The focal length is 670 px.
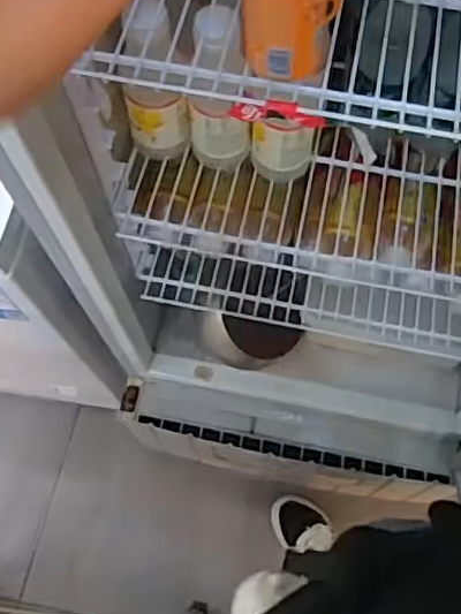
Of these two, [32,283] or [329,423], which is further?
[329,423]

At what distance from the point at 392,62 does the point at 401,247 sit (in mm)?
210

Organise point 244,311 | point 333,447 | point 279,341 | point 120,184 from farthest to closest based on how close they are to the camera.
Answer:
point 333,447
point 279,341
point 244,311
point 120,184

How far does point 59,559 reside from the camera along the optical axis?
1.35m

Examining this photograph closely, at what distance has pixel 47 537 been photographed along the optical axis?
137.2 cm

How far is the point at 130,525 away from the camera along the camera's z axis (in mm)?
1337

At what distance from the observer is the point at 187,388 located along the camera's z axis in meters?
1.12

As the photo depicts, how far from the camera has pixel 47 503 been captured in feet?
4.58

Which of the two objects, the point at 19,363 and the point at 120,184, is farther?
the point at 19,363

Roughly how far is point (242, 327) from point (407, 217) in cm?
32.3

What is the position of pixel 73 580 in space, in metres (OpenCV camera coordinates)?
(-0.274, 0.470, 1.324)

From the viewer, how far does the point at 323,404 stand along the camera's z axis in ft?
3.70

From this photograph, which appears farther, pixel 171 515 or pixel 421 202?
pixel 171 515

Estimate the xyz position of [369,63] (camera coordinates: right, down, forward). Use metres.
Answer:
(0.153, -0.268, 0.699)

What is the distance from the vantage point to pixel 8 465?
1382 millimetres

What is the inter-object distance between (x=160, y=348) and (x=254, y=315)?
1.023 ft

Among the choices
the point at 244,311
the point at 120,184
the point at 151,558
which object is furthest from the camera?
the point at 151,558

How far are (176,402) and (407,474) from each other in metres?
0.38

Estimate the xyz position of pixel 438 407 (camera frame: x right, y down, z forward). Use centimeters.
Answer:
(32.4, 15.0, 106.6)

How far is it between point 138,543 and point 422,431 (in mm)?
572

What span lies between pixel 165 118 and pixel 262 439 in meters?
0.64

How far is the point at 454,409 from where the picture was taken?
3.481 ft

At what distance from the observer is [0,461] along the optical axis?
1.38m
